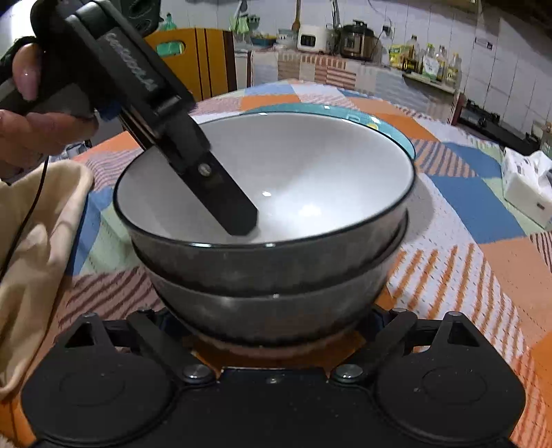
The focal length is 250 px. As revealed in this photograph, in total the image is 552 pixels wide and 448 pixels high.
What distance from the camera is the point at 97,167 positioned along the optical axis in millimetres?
300

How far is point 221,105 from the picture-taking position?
0.468 m

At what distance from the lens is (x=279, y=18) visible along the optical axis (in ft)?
4.831

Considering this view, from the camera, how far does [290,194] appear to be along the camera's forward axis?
0.143 m

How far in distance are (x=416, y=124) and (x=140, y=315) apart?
0.556 m

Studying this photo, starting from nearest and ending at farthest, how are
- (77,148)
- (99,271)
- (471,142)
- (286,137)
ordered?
(286,137)
(99,271)
(471,142)
(77,148)

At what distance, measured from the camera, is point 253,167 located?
0.141 meters

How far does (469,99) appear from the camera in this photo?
102.5 centimetres

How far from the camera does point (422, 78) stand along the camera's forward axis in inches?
37.68

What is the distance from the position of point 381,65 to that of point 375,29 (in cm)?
32.1

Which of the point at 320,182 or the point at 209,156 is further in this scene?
the point at 320,182

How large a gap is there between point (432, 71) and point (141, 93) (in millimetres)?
1676

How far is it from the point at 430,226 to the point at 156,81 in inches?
9.52

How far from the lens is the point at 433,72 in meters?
1.053

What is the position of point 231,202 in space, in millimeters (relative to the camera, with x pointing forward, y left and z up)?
(116, 19, 17)

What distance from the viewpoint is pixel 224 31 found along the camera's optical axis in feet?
1.945

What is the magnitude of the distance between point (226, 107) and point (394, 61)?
142.5 centimetres

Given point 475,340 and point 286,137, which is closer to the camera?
point 475,340

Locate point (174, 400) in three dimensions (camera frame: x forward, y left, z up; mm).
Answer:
(46, 22, -36)

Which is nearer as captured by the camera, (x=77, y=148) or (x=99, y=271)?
(x=99, y=271)

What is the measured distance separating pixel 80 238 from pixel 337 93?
2.016 feet

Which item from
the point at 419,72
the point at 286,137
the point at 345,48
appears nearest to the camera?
the point at 286,137

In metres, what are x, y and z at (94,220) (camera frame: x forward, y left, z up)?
(0.217, 0.182, 0.019)
